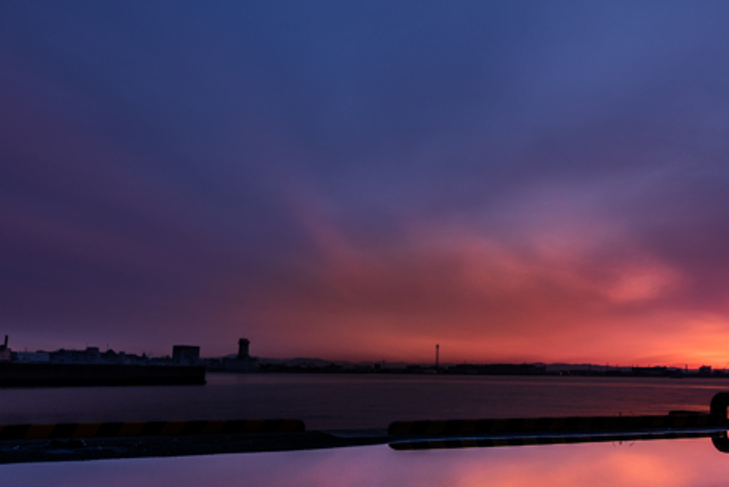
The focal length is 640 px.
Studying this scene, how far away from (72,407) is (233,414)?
1264 cm

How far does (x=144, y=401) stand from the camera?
61734mm

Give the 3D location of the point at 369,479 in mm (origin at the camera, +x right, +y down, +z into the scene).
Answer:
(179, 4037, 10646)

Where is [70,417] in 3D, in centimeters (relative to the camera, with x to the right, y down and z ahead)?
(-1535, 1014, 3986)

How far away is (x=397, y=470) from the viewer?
11570mm

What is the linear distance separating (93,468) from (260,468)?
2.75 meters

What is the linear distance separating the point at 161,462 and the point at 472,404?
4246cm

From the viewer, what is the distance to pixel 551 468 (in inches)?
442

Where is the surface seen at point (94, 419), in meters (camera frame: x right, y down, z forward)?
(-14.44, 10.48, 40.56)

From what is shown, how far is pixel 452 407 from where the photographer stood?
48662 mm

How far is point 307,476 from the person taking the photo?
36.5 ft

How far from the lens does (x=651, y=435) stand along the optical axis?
646 inches

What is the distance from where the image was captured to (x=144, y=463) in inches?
508

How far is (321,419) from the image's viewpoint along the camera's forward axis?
115ft

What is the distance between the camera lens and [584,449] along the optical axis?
13933mm
